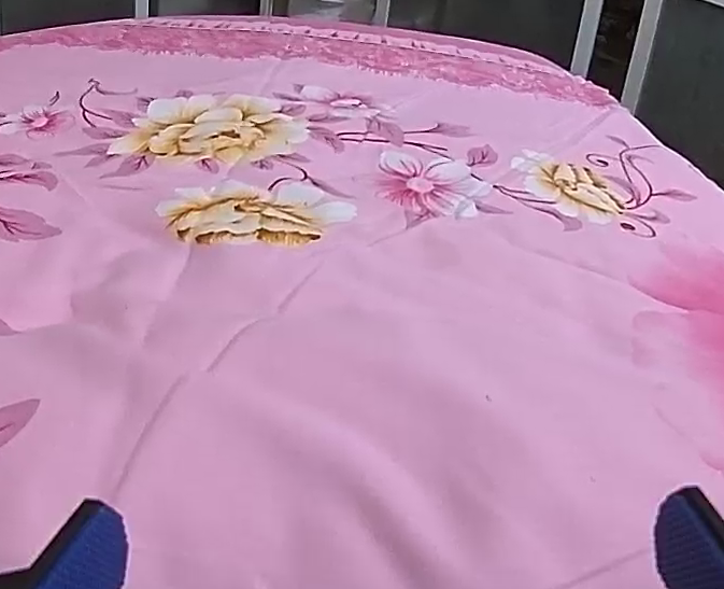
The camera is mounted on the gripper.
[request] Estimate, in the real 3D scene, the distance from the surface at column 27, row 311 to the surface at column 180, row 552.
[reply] approximately 13.4 cm
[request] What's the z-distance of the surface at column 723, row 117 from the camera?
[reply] approximately 124.1 cm
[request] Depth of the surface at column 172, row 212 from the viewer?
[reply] approximately 32.3 cm
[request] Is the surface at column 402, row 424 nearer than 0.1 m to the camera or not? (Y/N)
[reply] N
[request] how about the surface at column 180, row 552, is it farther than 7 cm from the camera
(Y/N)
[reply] Y
